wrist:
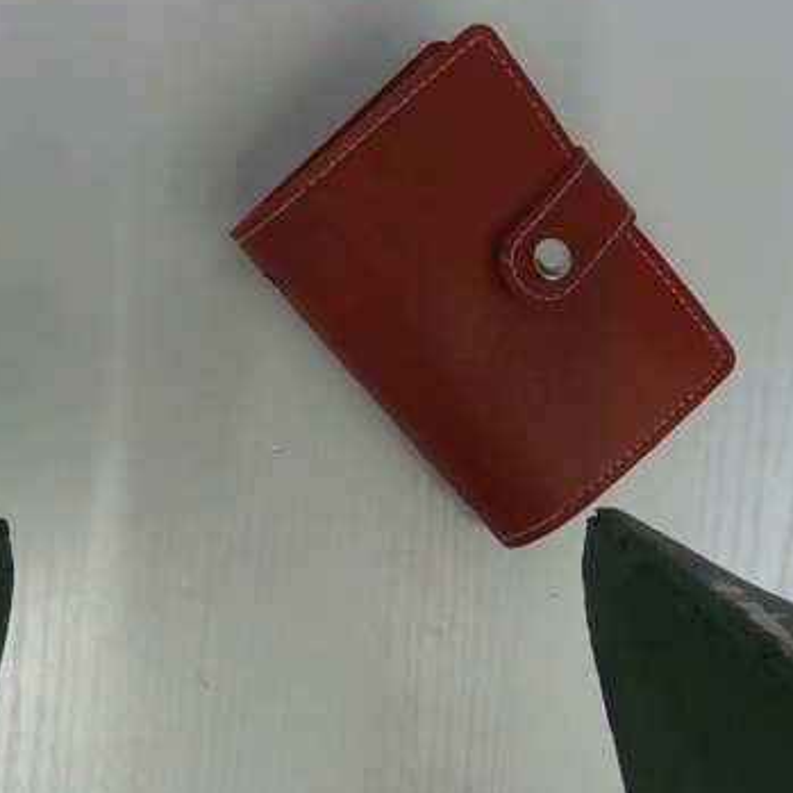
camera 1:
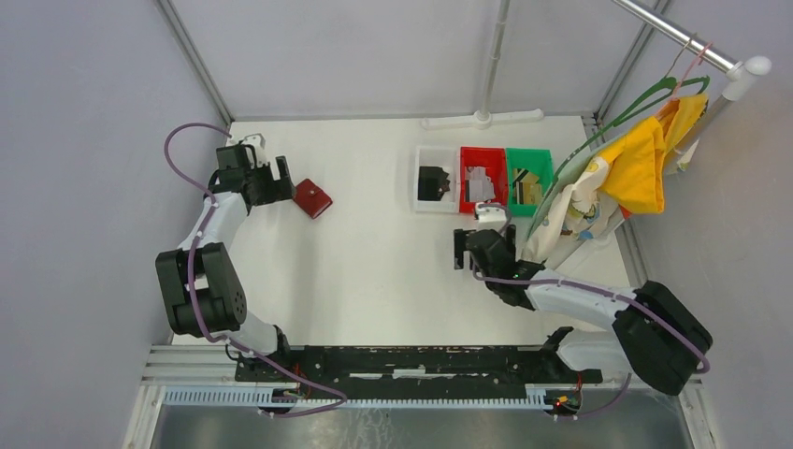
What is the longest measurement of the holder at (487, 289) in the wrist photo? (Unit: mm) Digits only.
105

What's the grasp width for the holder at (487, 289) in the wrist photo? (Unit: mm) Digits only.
74

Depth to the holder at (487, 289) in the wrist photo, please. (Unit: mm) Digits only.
224

